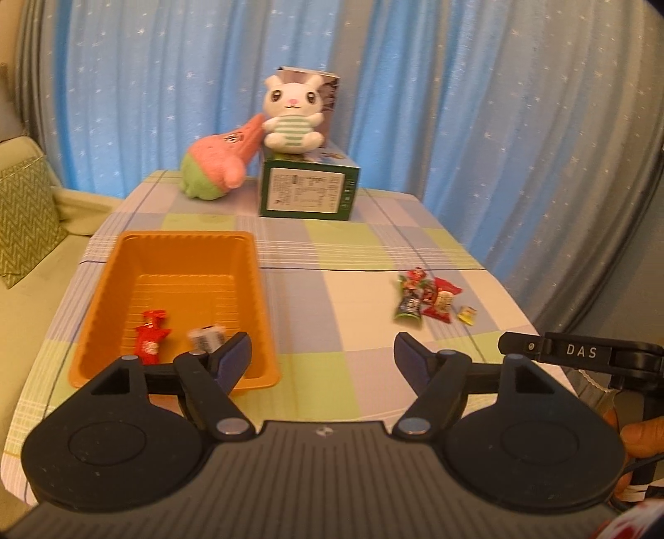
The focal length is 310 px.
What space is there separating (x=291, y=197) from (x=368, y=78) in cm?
46.8

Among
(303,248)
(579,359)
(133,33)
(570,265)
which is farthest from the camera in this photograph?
(570,265)

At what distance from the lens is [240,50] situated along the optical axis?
0.788 meters

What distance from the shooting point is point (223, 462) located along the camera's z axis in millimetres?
48

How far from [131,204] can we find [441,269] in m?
0.698

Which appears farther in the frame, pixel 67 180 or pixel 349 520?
pixel 67 180

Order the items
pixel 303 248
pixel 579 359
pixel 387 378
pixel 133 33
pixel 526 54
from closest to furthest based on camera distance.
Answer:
pixel 579 359 → pixel 387 378 → pixel 303 248 → pixel 526 54 → pixel 133 33

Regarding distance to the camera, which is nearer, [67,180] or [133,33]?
[133,33]

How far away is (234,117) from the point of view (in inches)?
36.22

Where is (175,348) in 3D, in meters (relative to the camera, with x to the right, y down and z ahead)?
(-0.186, 0.108, 0.346)

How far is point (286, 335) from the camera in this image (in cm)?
40.7

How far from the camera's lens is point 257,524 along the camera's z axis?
0.114 feet

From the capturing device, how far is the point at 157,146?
3.155 ft

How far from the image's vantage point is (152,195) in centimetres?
65.2

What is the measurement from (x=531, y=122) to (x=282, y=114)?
847mm

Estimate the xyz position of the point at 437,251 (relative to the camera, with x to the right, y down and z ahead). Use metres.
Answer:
(0.258, -0.027, 0.675)

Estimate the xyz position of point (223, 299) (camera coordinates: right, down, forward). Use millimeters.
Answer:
(-148, 54, 436)

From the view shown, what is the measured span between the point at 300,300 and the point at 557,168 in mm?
1072

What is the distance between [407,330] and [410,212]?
1.516ft

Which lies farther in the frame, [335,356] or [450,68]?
[450,68]

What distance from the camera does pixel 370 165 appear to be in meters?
1.003

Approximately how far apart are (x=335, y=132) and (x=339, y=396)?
735mm

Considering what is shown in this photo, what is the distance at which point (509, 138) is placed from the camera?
827 millimetres
